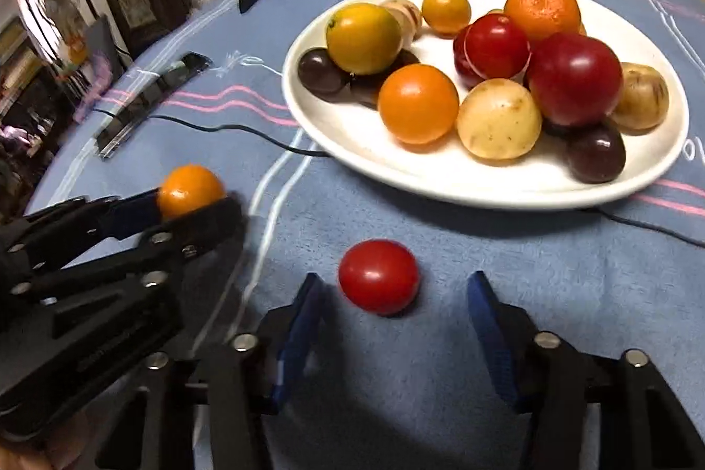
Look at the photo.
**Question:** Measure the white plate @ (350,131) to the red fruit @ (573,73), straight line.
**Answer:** 11.2 centimetres

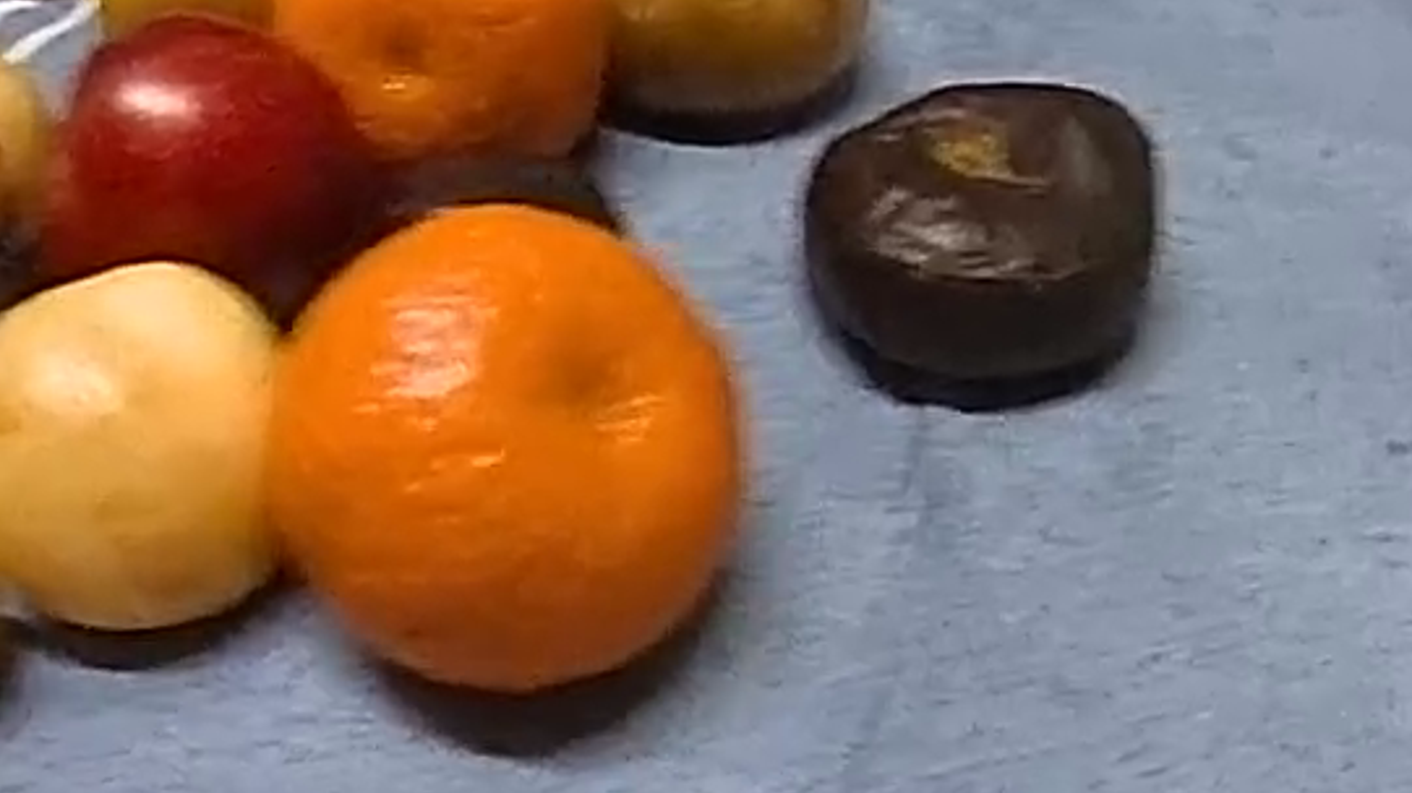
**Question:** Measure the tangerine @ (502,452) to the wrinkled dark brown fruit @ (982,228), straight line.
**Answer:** 7.2 centimetres

